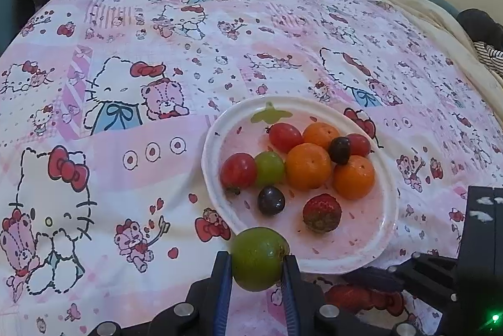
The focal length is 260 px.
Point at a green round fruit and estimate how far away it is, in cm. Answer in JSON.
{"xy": [259, 258], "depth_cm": 11.5}
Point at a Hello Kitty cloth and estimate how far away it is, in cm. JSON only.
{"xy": [86, 180], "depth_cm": 18.0}
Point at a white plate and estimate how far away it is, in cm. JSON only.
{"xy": [380, 238], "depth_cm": 21.2}
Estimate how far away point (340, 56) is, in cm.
36.9
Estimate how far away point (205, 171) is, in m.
0.202
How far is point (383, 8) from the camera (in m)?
0.669
